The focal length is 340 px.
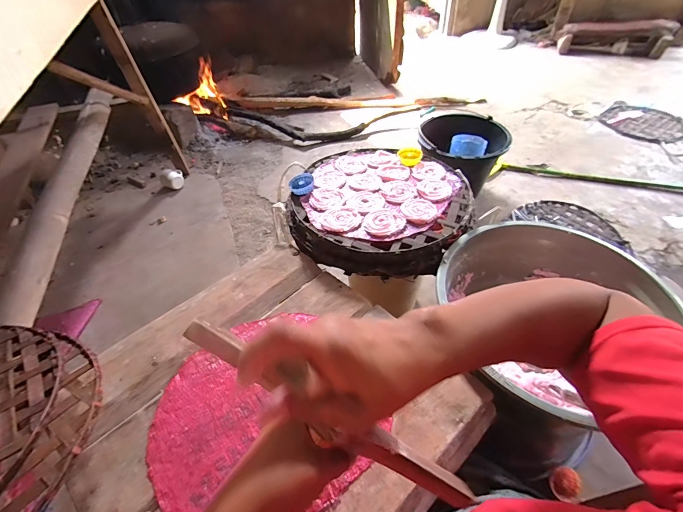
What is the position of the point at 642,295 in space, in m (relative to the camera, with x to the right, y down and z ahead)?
(0.573, 0.075, 0.646)

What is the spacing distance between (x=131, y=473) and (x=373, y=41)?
2.457 meters

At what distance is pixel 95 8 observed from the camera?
105.8cm

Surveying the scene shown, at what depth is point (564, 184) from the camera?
1388mm

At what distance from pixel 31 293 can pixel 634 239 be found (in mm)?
1726

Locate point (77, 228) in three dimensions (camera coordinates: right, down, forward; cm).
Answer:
(-104.5, -10.7, 134.1)

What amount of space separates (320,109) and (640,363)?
2036 millimetres

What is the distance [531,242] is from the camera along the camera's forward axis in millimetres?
762

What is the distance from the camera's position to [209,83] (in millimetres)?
1867

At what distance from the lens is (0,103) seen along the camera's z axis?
47.7 cm

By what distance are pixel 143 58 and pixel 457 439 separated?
2134 millimetres

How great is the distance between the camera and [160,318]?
658mm

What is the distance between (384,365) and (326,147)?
62.92 inches

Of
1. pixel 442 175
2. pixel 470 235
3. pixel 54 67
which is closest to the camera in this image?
pixel 470 235

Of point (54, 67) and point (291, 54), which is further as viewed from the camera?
point (291, 54)

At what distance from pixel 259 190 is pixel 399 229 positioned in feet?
3.163

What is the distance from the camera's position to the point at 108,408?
52.9 cm

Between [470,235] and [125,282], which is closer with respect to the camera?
[470,235]

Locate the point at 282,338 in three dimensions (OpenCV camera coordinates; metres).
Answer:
(-0.030, 0.042, 0.174)

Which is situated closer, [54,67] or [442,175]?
[442,175]

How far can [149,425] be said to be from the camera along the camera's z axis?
20.06 inches

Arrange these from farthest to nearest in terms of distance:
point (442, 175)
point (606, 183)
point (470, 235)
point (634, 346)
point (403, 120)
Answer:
point (403, 120)
point (606, 183)
point (442, 175)
point (470, 235)
point (634, 346)

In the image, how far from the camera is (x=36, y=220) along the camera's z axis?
2.609 feet
